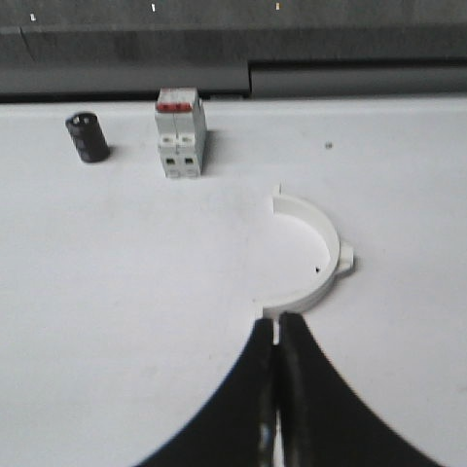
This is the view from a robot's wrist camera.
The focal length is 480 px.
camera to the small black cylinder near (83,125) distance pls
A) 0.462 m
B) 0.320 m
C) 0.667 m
A

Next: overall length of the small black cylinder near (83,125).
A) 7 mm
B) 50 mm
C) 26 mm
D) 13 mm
B

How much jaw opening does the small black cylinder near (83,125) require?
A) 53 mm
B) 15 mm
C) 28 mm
C

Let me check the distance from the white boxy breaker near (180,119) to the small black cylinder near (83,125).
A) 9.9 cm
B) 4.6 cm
A

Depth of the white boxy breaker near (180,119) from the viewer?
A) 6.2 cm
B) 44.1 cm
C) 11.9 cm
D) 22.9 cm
B

